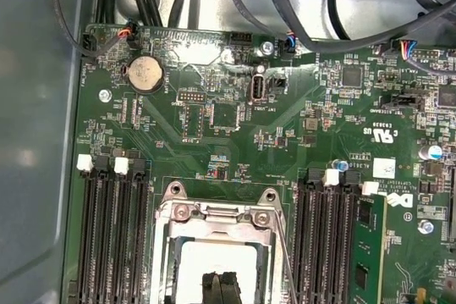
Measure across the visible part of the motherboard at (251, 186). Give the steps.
Real size ≈ 22.7 cm
Endpoints: (71, 186), (454, 188)
Size in the image = √((454 − 71)² + (188 − 186)²) = 383 px
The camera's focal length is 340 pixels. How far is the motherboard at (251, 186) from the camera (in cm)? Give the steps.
Depth = focal length × real size ÷ size in the image = 340 × 22.7 ÷ 383 = 20.2 cm
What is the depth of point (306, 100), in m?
0.199
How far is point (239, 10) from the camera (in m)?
0.200
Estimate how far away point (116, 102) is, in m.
0.200
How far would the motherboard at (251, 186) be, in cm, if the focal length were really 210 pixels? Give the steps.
Depth = focal length × real size ÷ size in the image = 210 × 22.7 ÷ 383 = 12.4 cm
